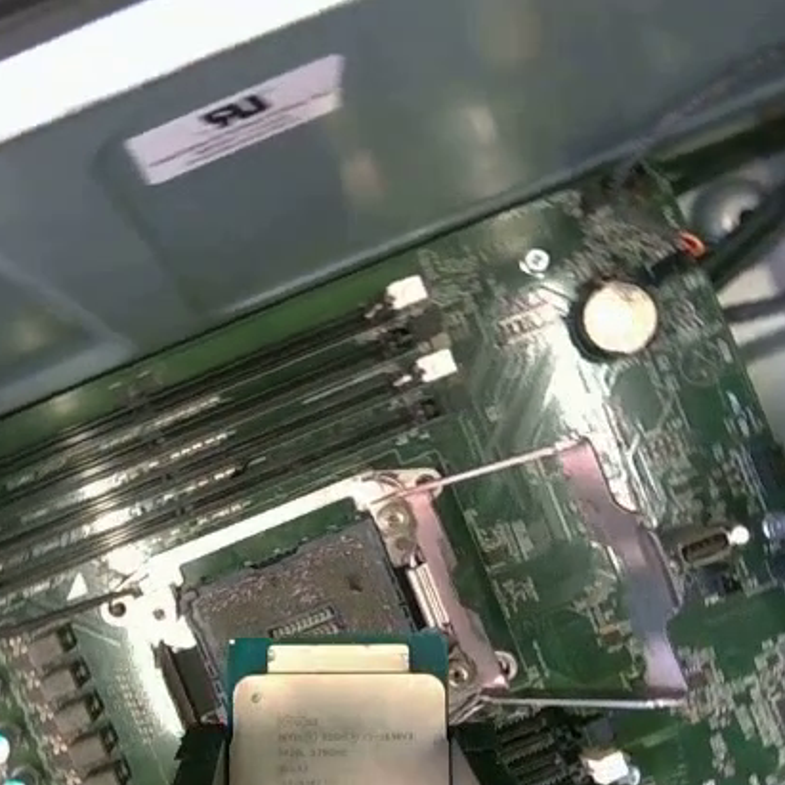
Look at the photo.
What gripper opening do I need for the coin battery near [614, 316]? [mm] 21 mm
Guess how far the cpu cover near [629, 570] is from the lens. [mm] 212 mm
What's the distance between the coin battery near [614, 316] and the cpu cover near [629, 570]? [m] 0.071 m
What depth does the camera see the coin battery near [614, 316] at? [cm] 20.7 cm
